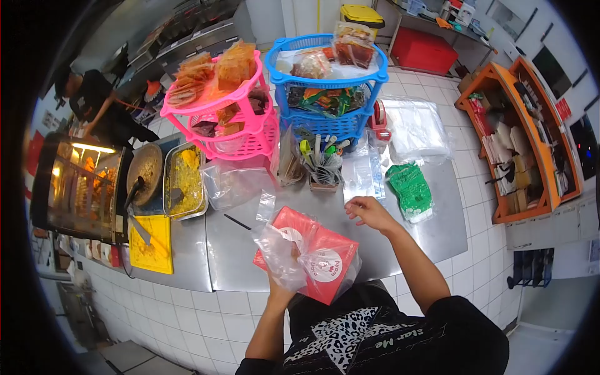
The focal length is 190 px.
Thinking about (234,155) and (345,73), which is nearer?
(345,73)

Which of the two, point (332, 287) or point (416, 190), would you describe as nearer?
point (332, 287)

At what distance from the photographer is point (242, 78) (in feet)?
1.151

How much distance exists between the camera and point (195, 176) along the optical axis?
0.636 metres

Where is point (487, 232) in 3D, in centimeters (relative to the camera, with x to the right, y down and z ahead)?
(172.5, 48.1, 138.3)

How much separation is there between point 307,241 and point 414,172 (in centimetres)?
46.0

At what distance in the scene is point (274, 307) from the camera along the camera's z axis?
0.308 meters

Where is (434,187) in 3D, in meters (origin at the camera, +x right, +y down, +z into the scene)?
(0.434, 0.003, 0.646)

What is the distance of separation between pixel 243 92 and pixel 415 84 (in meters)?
2.245

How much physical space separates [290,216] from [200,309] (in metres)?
1.730

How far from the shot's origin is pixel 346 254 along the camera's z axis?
0.447m

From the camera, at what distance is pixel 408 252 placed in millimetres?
385

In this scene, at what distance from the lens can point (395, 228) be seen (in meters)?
0.409

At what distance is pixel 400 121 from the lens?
27.38 inches

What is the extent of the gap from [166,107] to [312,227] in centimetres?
49.4

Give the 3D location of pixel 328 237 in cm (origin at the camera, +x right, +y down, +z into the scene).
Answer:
(1.8, 12.7, 46.5)

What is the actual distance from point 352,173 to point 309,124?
230 mm

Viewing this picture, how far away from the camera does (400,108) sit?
712 millimetres

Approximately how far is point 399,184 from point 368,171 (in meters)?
0.122

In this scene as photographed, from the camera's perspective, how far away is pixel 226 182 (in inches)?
24.85
